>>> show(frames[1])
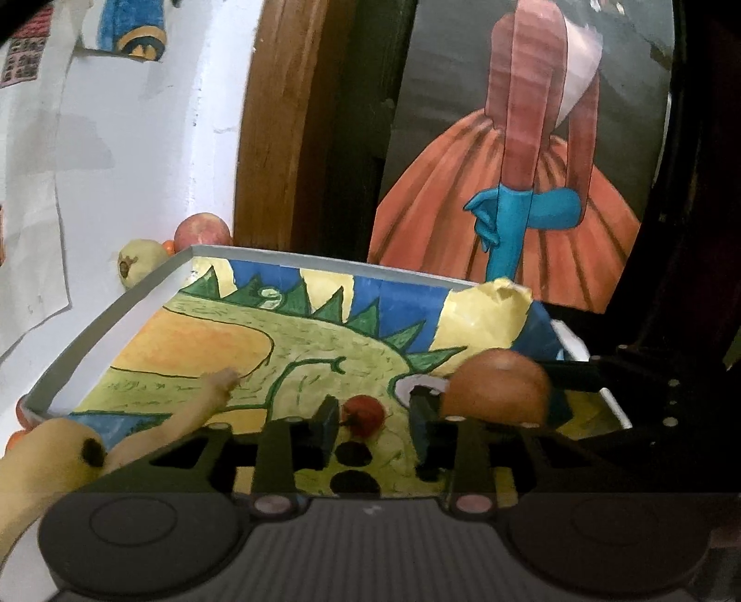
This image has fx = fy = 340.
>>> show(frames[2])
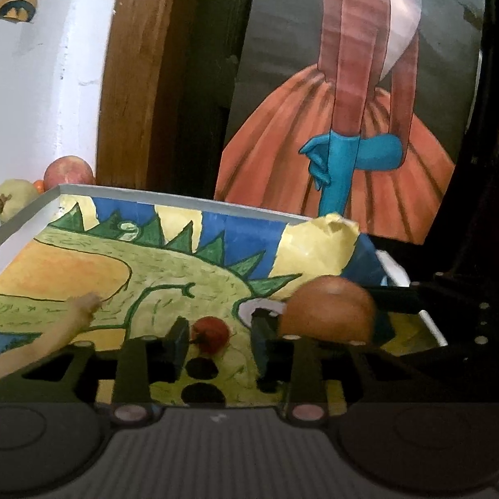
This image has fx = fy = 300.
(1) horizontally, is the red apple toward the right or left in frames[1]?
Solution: Left.
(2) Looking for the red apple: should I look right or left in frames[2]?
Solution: Left.
